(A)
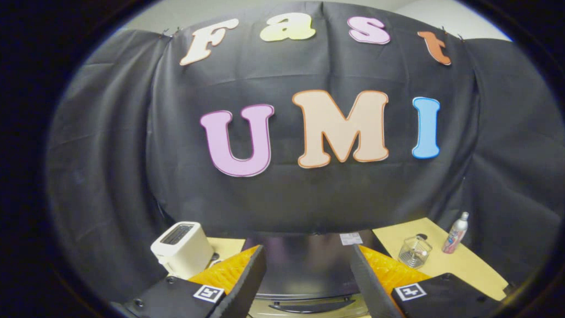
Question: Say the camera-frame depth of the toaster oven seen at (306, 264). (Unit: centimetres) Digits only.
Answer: 28.9

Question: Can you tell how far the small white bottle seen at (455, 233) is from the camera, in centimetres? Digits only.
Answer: 32.8

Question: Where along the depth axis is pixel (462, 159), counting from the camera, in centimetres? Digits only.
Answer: 55.9

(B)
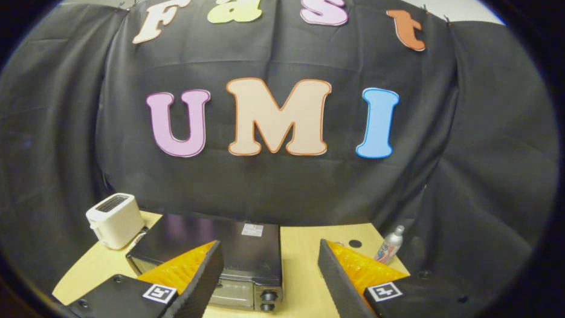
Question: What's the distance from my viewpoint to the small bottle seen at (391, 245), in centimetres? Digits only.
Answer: 46.6

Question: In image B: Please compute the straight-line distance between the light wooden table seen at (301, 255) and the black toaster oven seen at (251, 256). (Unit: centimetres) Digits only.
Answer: 30.5

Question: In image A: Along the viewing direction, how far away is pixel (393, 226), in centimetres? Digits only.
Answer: 63.0

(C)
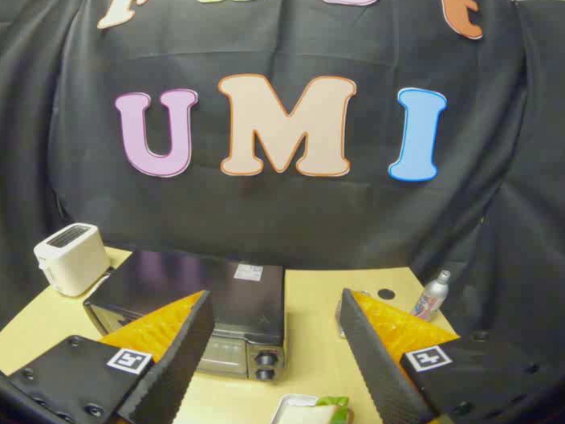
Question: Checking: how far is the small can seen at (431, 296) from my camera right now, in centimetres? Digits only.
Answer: 49.4

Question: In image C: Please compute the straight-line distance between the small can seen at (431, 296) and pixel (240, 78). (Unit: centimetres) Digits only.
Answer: 77.2

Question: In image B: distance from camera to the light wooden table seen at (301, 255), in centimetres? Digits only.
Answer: 59.1

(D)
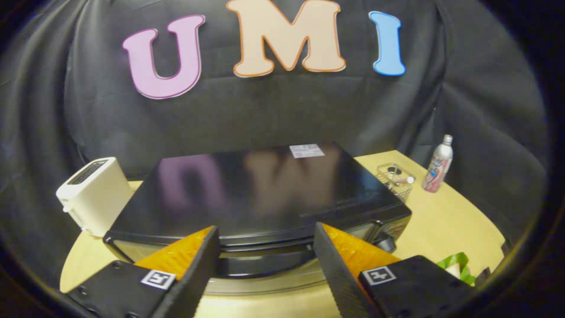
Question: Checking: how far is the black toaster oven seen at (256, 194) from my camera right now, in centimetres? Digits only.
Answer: 20.3

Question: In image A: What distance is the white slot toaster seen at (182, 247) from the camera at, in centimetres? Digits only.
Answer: 40.0

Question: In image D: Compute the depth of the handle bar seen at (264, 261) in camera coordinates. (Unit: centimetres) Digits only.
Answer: 13.9

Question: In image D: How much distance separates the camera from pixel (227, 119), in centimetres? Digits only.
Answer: 56.8

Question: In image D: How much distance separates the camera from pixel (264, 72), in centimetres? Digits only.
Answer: 51.0

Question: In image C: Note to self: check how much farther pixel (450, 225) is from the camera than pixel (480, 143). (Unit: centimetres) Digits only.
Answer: 13.5

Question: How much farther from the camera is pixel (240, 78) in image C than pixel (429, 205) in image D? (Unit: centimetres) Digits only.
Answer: 20.1

